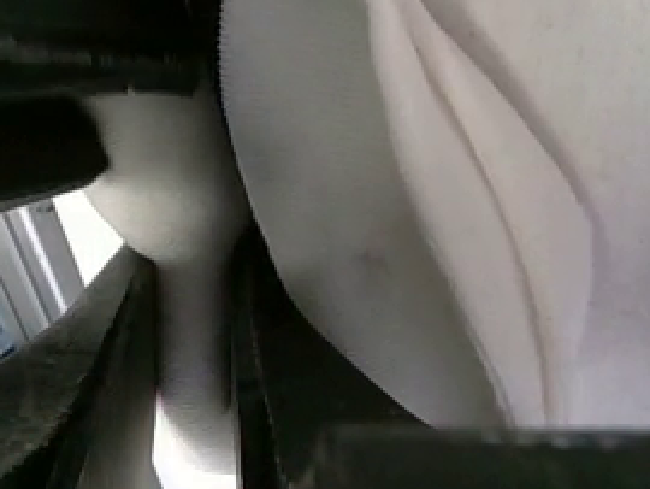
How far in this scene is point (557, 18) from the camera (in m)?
0.09

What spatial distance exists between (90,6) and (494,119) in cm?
4.4

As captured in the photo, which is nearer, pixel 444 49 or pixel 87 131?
pixel 444 49

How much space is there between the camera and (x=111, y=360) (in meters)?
0.10

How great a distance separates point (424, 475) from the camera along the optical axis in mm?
34

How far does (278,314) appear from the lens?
11.0cm

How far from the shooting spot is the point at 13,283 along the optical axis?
0.939 feet

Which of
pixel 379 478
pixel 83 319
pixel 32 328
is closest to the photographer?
pixel 379 478

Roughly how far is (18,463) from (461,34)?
5.9cm

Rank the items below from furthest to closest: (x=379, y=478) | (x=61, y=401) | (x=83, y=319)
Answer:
1. (x=83, y=319)
2. (x=61, y=401)
3. (x=379, y=478)

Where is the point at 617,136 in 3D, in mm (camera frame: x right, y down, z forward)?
(27, -10, 90)

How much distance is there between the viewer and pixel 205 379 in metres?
0.15

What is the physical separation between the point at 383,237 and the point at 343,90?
0.02 metres

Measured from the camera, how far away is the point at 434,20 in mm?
97

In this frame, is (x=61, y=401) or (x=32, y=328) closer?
(x=61, y=401)

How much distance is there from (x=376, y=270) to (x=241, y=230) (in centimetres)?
2.8

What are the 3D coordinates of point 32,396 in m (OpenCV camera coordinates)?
(-0.027, 0.014, 0.086)

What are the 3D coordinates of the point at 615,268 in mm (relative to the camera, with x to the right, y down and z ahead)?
(30, 2, 101)

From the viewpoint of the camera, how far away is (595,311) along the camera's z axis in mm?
107

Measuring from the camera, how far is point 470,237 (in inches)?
4.17

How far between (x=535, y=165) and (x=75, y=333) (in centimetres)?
5.2

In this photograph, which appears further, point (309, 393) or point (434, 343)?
point (434, 343)

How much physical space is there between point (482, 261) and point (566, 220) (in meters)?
0.01
